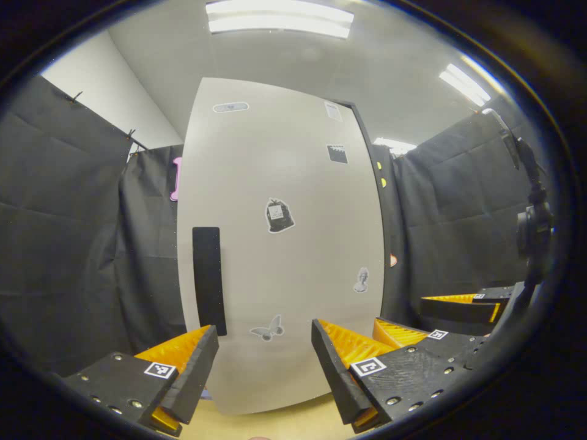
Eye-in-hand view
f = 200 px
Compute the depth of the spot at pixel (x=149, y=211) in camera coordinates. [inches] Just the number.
34
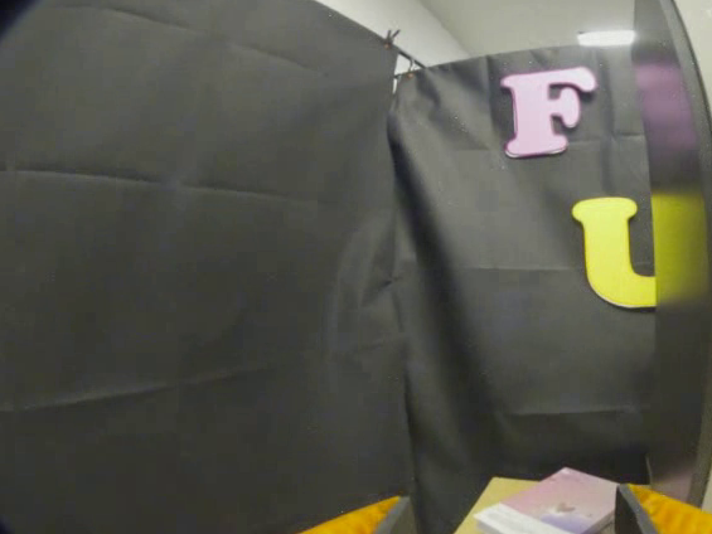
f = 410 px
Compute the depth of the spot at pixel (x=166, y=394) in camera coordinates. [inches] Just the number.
26
